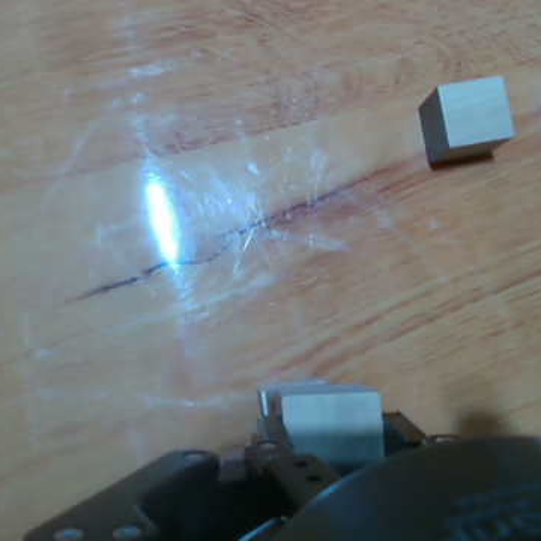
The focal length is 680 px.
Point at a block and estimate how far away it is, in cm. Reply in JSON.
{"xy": [465, 111], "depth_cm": 30.7}
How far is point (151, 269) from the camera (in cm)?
33.1
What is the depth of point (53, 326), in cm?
32.7
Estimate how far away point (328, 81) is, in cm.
33.8
